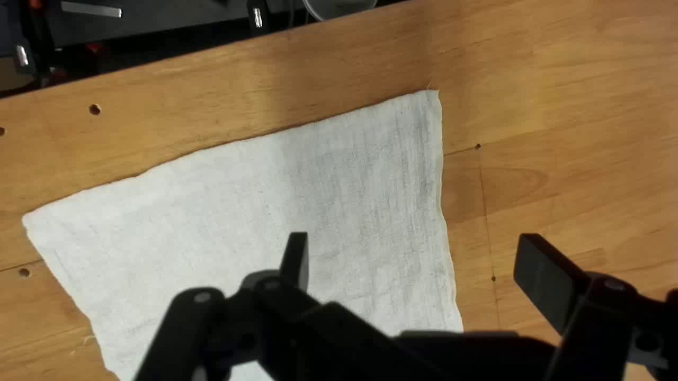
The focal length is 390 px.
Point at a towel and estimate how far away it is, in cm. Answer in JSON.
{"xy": [360, 212], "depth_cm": 38.1}
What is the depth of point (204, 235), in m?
0.370
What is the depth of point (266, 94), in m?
0.338
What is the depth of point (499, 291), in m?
0.430
